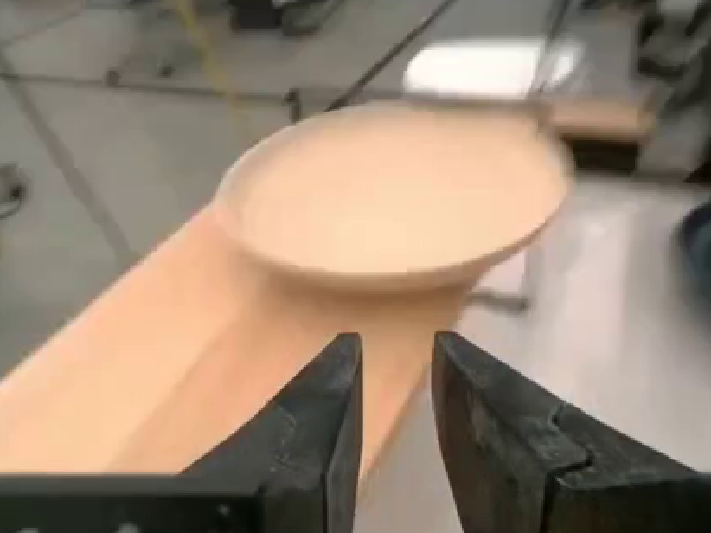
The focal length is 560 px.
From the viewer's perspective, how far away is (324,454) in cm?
6.2

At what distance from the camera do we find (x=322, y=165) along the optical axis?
37.7cm

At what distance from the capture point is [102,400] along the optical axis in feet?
0.903

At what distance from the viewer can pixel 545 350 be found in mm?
437

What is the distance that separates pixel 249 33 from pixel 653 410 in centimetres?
373.4

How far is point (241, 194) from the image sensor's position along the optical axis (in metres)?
0.345

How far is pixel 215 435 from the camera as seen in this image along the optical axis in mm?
248

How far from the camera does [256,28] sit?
3.616 m

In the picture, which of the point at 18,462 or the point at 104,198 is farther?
the point at 104,198

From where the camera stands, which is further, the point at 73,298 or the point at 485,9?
the point at 485,9

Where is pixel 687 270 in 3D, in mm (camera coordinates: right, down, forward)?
(279, 4, 467)

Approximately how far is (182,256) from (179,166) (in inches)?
85.56

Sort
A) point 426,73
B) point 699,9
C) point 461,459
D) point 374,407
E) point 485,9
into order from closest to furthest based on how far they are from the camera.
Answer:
point 461,459
point 374,407
point 699,9
point 426,73
point 485,9

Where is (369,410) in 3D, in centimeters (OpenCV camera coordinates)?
(0.6, 6.2, 24.0)

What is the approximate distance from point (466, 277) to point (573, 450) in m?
0.223

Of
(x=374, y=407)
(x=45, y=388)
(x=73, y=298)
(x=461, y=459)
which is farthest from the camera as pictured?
(x=73, y=298)

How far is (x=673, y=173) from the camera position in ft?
1.867

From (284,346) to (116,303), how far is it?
0.118 metres

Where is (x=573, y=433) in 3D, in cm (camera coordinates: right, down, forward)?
(2.5, 1.9, 6.5)

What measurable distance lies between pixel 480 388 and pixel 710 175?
0.596 m

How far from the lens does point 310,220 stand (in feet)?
1.119

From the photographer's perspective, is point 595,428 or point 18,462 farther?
point 18,462

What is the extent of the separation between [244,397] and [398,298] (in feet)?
0.302
